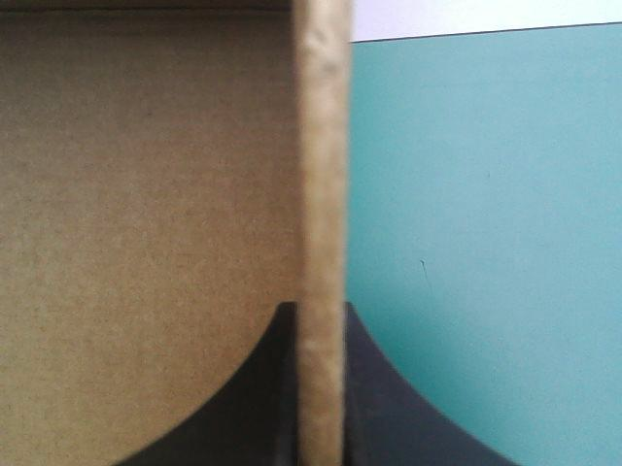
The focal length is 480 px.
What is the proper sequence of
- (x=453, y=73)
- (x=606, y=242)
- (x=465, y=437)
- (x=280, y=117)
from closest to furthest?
(x=465, y=437) → (x=280, y=117) → (x=606, y=242) → (x=453, y=73)

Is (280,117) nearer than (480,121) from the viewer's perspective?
Yes

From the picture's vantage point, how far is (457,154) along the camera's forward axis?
15.64 inches

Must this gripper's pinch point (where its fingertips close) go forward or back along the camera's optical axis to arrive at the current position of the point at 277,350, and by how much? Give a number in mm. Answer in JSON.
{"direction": "back", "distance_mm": 30}

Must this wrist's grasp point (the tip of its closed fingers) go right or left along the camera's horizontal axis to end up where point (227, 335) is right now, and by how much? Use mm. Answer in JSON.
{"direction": "left", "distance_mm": 29}

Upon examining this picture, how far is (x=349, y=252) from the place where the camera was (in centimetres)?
39.6

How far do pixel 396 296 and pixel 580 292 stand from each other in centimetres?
12.7

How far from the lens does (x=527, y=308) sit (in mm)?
343

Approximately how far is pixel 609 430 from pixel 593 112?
0.229m

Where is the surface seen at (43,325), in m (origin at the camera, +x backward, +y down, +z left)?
(-0.168, 0.040, 0.093)

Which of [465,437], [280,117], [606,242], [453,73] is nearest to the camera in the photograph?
[465,437]

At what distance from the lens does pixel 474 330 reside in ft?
1.143

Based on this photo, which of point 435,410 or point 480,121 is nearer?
point 435,410

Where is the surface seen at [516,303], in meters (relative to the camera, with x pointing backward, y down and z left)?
(-0.346, 0.067, -0.148)

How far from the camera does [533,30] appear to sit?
1.368 ft

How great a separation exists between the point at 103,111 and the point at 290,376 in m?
0.111

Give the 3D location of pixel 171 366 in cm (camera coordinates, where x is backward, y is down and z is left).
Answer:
(-16.4, 5.3, 4.7)

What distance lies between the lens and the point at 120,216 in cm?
15.9

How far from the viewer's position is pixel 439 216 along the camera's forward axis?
384 mm

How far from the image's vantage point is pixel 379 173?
412 mm

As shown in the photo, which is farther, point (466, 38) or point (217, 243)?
point (466, 38)

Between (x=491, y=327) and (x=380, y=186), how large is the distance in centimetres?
14.0

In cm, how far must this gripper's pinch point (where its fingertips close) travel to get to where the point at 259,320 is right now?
4.1

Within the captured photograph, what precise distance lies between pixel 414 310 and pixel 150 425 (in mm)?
239

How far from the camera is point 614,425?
12.03 inches

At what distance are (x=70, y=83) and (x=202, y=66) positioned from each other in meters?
0.043

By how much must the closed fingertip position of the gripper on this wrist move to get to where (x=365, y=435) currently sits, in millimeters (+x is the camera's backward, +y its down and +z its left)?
(55, -1, -6)
